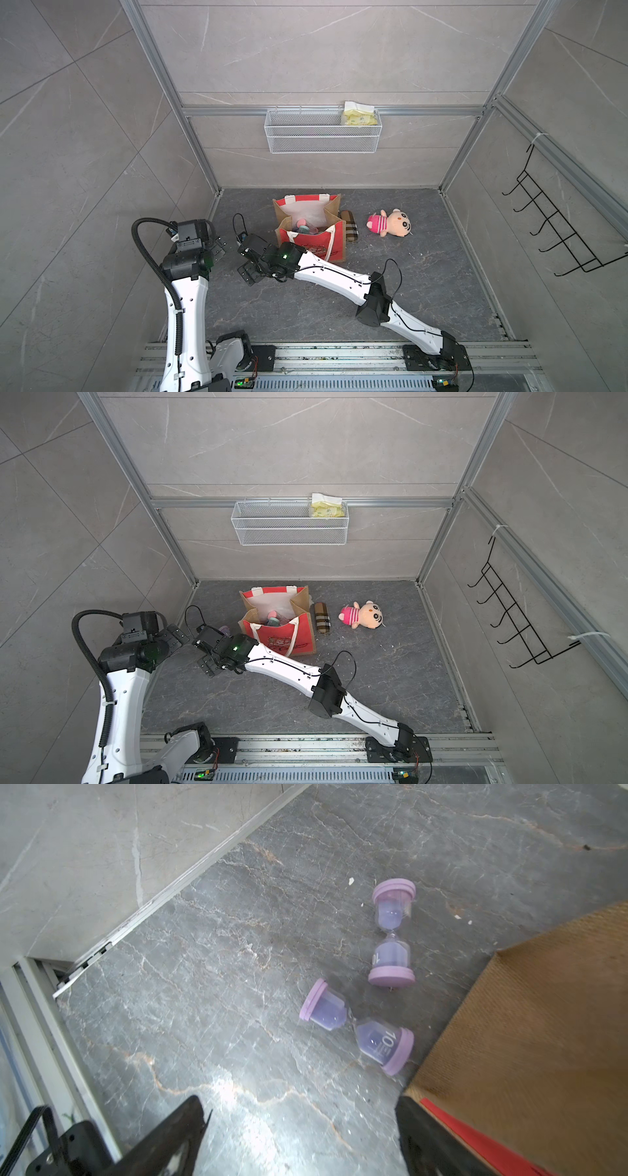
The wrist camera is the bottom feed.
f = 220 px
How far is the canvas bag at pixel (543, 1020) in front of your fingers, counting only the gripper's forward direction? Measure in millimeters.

77

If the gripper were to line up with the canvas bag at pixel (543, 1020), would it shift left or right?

right

